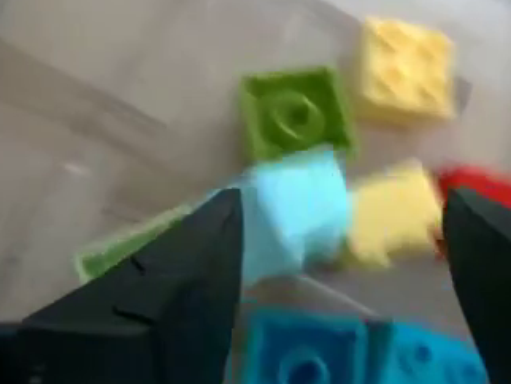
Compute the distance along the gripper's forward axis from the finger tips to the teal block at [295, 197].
Roughly 3.4 cm.

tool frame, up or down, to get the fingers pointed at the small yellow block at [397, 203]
It's down.

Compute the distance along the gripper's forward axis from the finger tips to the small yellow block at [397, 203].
Roughly 4.9 cm.

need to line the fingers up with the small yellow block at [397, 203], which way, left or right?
For the small yellow block at [397, 203], it's right.

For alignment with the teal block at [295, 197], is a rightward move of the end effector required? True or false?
False

